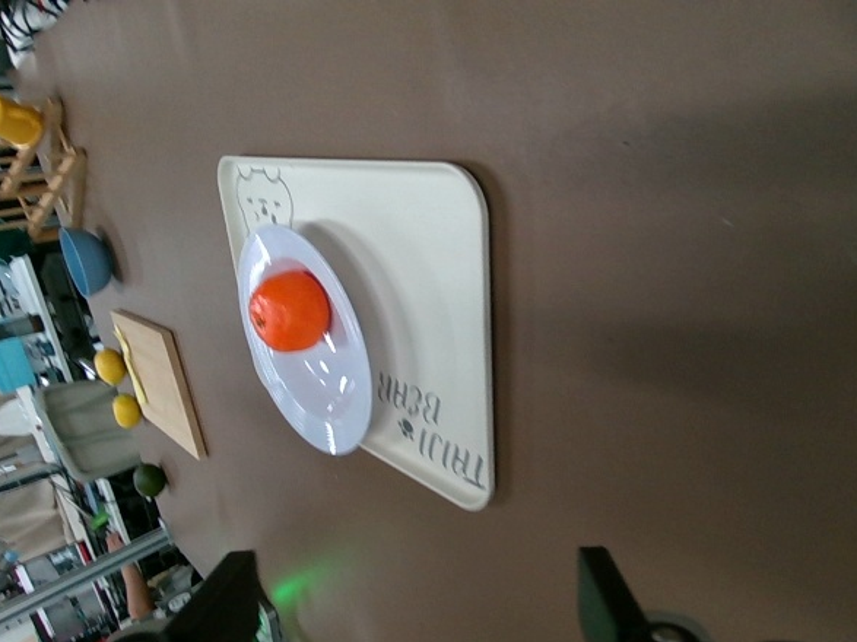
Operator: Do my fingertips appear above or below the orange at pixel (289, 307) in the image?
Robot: below
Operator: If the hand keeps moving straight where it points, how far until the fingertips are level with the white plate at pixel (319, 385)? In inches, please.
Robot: approx. 16.4in
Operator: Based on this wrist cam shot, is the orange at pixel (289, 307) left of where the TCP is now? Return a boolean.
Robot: true
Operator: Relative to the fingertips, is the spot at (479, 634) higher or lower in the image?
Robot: lower
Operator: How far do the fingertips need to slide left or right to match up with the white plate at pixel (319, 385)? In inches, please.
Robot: 5.0in left
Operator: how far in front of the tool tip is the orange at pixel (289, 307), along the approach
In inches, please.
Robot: approx. 13.3in
